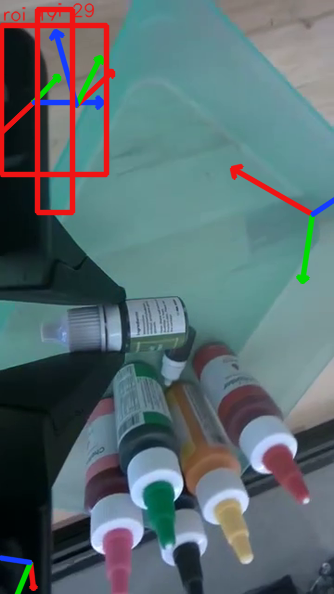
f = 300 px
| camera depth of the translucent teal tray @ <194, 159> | 19 cm. |
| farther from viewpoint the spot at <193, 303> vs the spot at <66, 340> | The spot at <193, 303>. |
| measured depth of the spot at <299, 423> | 29 cm. |
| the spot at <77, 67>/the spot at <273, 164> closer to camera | The spot at <77, 67>. |
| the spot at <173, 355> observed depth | 22 cm. |
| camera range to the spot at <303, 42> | 18 cm. |
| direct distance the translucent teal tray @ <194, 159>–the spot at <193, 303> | 10 cm. |
